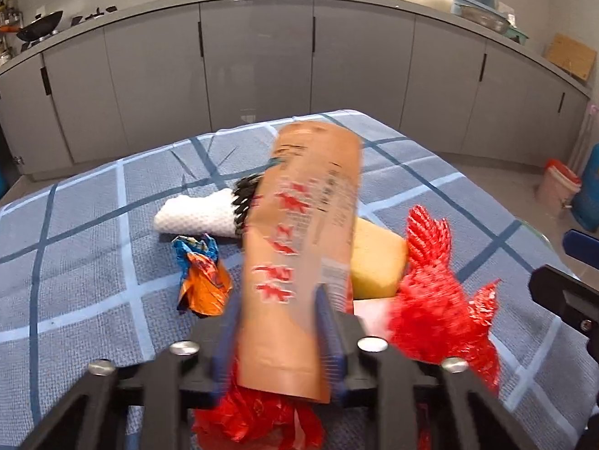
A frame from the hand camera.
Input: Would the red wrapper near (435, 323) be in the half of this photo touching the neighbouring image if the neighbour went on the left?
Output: no
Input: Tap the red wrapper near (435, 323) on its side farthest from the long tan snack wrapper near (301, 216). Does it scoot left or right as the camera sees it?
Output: left
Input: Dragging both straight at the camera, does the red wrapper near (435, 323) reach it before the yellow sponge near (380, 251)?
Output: yes
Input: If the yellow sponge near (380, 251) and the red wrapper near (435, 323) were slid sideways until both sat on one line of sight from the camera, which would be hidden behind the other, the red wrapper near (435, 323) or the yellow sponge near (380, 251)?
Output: the yellow sponge
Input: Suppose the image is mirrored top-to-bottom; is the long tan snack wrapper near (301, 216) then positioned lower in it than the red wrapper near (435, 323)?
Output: yes
